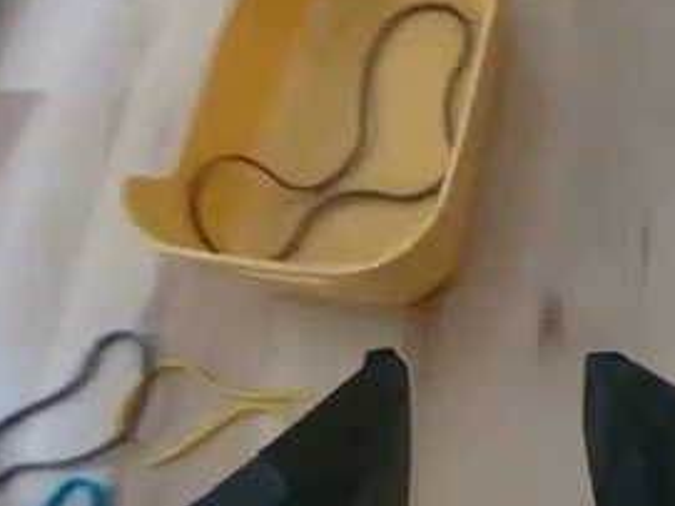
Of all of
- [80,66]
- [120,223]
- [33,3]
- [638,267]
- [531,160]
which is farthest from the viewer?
[33,3]

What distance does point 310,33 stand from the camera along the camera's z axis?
0.320m

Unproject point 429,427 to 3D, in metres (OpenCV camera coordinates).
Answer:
(0.029, 0.055, 0.253)

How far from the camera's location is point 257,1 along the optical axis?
302 mm

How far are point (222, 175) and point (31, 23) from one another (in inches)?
6.05

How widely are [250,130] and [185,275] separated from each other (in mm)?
58

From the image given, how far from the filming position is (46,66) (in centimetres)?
36.8

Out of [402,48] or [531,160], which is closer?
[531,160]

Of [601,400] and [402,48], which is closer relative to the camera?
[601,400]

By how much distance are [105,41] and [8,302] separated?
0.120 meters

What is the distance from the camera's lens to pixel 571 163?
0.270 meters

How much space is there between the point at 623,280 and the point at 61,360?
202 millimetres

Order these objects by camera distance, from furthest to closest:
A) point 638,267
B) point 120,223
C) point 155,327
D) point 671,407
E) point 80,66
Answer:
point 80,66, point 120,223, point 155,327, point 638,267, point 671,407

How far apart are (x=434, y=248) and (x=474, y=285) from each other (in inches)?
1.60

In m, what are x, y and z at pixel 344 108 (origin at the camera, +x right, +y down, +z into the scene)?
(0.004, -0.054, 0.304)

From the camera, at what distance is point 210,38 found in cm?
34.4

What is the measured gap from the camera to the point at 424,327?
26.6cm

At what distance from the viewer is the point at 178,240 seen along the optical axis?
259 millimetres

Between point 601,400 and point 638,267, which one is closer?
point 601,400

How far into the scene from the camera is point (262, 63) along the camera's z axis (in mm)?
306

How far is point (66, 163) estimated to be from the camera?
34.3 centimetres

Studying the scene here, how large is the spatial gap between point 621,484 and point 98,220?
0.891ft

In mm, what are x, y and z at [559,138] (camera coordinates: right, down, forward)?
(78, -40, 275)
